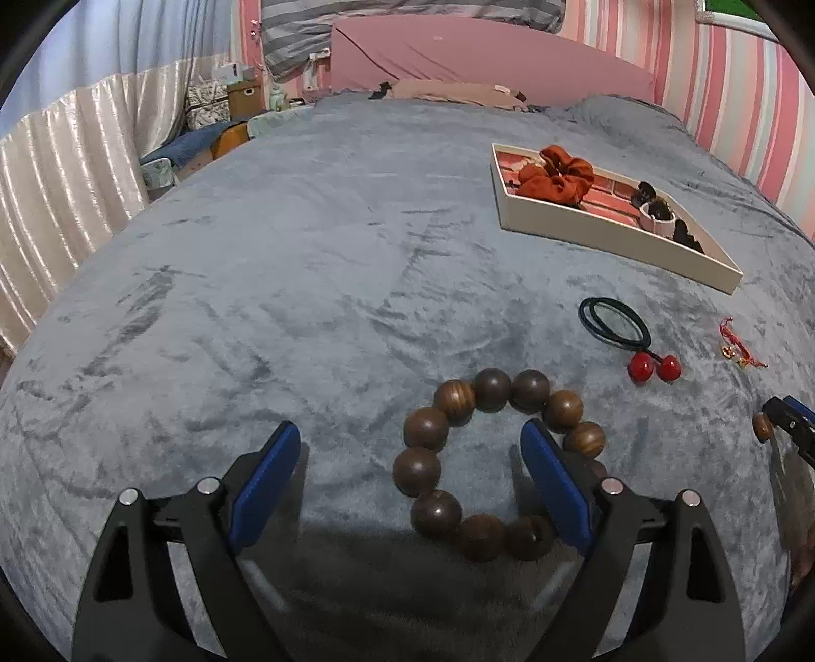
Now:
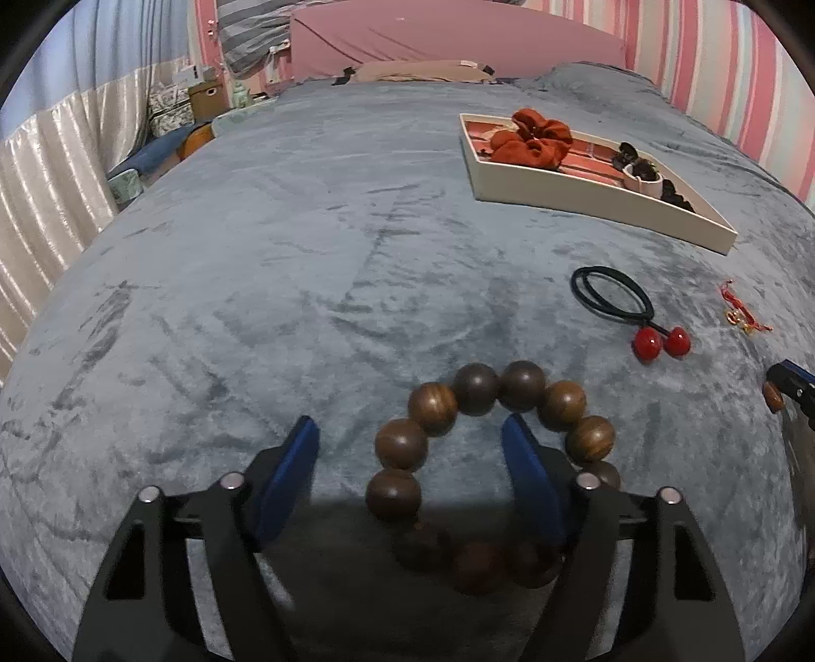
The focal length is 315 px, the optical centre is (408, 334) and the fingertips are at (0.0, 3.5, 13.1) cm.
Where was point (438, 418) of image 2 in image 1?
[460, 408]
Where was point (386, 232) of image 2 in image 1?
[420, 251]
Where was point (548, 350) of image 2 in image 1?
[554, 365]
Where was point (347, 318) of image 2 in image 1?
[385, 322]
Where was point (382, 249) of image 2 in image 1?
[416, 266]
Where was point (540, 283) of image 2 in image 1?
[552, 308]
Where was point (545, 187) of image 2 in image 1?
[564, 222]
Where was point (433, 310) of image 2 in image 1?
[458, 323]
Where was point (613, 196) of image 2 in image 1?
[626, 234]
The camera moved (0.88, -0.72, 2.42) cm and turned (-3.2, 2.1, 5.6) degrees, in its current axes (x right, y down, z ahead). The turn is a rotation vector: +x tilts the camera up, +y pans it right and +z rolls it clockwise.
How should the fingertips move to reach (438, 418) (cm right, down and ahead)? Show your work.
Match in image 1: (460, 408)
Lens distortion: small
With the camera's turn undone = (460, 408) rotated by (3.2, -2.1, -5.6) degrees = (454, 385)
Parallax in y = 385 - 418 = -33 px
Pixels from centre = 385 - 334 = 51 px
Depth = (focal length * move down - pixels from centre * move ahead) / parallax = (315 * (-0.72) - 51 * 2.42) / (-33) = (-226.8 - 123.42) / (-33) = -350.22 / (-33) = 10.6 cm
Right of the camera = (x - centre x) * depth / focal length = (438 - 408) * 10.6 / 315 = 1.0 cm
Down from the camera = (y - centre y) * depth / focal length = (418 - 334) * 10.6 / 315 = 2.8 cm
Offset = (right, down, depth) - fingertips = (1.0, 2.8, 10.6) - (0.0, 3.5, 13.1) = (1.0, -0.7, -2.5) cm
Would the fingertips close on that exact spot? maybe
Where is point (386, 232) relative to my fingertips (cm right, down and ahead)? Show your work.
Match in image 1: (420, 251)
Lens distortion: too large to triangulate
Depth by eye: about 20.2 cm
Right of the camera: about -1.5 cm
Down from the camera: about -6.8 cm
Offset = (right, down, depth) - fingertips = (-1.5, -6.8, 20.2) - (0.0, 3.5, 13.1) = (-1.5, -10.3, 7.1) cm
Would the fingertips close on that exact spot? no
